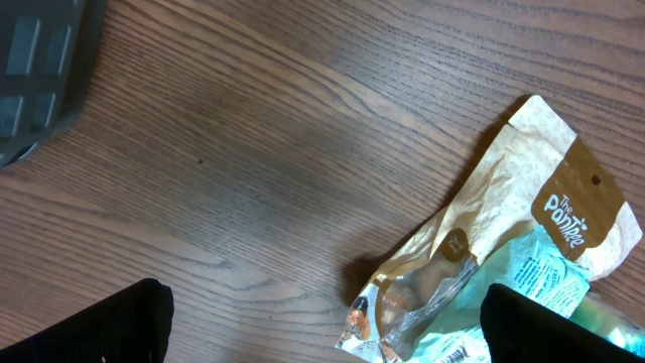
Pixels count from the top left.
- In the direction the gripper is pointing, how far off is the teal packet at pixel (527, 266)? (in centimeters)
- Close to 8.5 cm.
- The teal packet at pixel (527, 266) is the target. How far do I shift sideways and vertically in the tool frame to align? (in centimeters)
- The gripper should go 12.6 cm right and 6.2 cm down.
